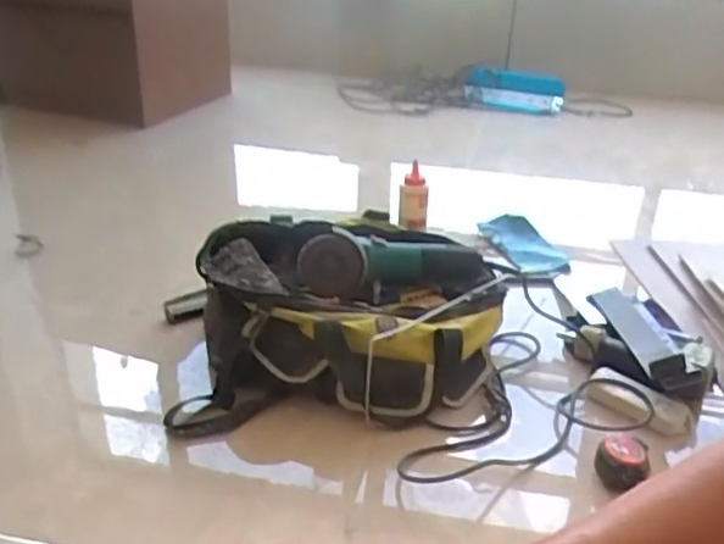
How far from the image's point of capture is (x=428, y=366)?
101.3 centimetres

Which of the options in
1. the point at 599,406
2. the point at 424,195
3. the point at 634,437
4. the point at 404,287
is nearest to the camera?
the point at 634,437

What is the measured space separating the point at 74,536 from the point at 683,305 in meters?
1.16

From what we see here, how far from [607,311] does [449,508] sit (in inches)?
19.30

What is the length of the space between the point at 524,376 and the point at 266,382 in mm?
427

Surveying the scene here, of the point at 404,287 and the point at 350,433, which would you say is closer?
the point at 350,433

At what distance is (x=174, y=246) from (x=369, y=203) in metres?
0.93

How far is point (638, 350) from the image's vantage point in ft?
3.61

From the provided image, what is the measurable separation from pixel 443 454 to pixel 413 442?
0.05 meters

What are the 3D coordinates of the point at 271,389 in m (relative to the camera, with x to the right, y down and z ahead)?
(-0.131, 0.170, 1.029)

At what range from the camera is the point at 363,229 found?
4.121ft

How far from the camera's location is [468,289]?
119.7 centimetres

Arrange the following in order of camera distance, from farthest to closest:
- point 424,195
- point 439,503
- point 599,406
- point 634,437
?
point 424,195 > point 599,406 > point 634,437 > point 439,503

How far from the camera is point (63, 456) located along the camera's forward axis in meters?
0.93

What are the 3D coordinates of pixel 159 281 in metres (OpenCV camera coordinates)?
(-0.394, 0.018, 1.382)

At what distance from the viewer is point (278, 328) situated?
40.78 inches

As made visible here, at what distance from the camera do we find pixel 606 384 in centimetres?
106.0

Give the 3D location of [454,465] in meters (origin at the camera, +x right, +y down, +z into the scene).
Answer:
(0.122, 0.255, 0.940)

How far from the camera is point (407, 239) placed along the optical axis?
123.1 cm

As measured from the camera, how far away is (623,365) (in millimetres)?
1111

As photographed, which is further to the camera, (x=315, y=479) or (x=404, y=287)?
(x=404, y=287)

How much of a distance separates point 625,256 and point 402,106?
1.47 meters

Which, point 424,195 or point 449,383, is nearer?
point 449,383
